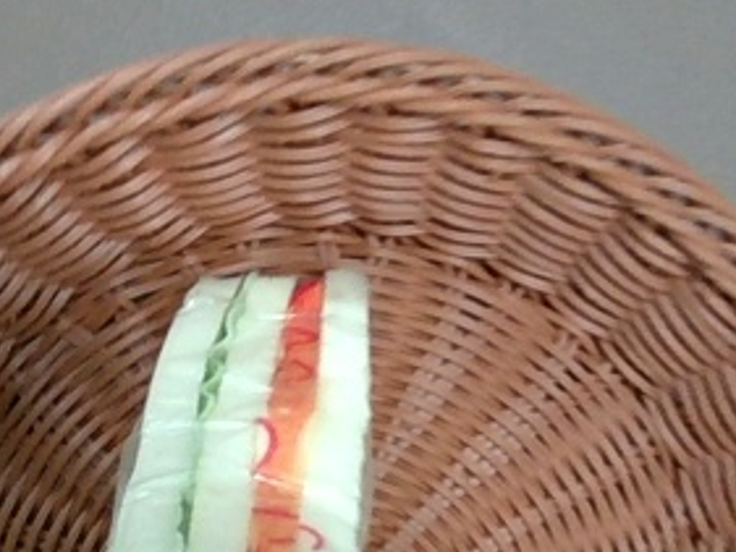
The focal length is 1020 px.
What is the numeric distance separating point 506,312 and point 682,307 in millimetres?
46

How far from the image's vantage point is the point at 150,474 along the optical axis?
20.6cm

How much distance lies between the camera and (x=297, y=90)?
0.773 feet

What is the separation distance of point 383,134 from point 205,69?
4.5 centimetres

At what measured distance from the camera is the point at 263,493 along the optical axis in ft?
0.663

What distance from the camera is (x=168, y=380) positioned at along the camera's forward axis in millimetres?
230

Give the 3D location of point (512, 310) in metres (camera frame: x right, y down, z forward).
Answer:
(0.039, 0.010, 0.280)

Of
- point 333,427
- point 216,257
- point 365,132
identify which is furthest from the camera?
point 216,257

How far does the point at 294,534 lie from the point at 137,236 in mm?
100

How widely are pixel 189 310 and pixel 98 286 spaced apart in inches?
1.25

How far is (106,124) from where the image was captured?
0.755 feet

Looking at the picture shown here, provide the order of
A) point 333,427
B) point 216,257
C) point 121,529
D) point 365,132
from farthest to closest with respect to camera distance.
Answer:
point 216,257 → point 365,132 → point 333,427 → point 121,529

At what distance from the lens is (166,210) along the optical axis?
10.17 inches

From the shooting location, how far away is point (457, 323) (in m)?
0.278

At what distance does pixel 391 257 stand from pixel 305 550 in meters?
0.103

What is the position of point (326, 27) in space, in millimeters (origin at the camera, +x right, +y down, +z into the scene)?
(-12, -68, 290)

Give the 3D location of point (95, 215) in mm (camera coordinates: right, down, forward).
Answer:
(-67, -15, 250)

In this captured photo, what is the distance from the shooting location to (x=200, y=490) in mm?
202

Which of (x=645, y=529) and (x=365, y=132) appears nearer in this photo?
(x=365, y=132)

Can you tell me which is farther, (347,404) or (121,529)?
(347,404)

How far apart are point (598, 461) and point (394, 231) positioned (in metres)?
0.085

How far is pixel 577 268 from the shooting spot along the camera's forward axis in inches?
10.51

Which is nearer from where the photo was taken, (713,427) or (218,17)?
(713,427)
